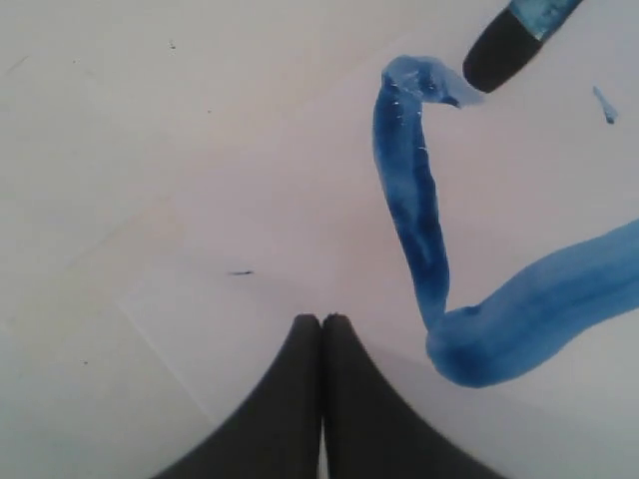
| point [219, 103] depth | 19 cm |
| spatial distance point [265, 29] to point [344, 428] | 19 cm |
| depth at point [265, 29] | 22 cm |
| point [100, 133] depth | 19 cm |
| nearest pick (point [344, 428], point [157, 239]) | point [344, 428] |
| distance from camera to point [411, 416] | 7 cm |
